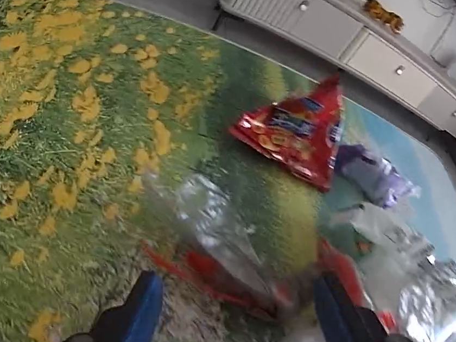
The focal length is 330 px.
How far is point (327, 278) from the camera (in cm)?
11.1
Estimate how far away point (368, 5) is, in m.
1.422
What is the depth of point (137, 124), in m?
0.199
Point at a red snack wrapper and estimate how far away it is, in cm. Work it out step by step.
Location: (296, 131)
Edges: (278, 161), (331, 77)
Span in the image = √((331 − 278)² + (161 − 77)²) = 99 px
Actual span ≈ 7.0 cm
Depth = focal length × actual span ÷ span in the image = 330 × 7.0 ÷ 99 = 23.3 cm
